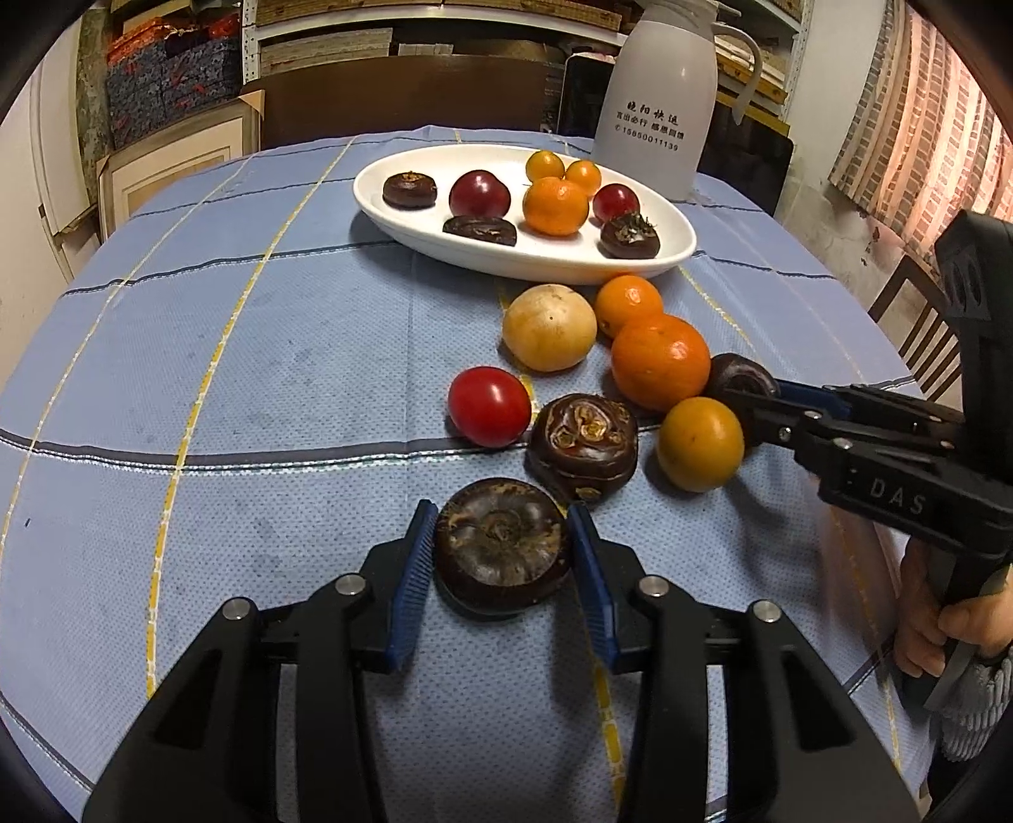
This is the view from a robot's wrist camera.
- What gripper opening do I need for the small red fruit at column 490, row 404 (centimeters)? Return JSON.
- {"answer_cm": 3.0}
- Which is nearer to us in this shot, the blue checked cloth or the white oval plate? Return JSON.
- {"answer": "blue checked cloth"}
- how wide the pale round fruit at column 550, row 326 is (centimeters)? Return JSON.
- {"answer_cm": 3.9}
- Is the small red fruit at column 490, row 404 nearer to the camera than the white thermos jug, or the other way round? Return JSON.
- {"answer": "small red fruit"}
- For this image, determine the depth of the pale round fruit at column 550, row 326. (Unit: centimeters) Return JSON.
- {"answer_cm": 16.0}
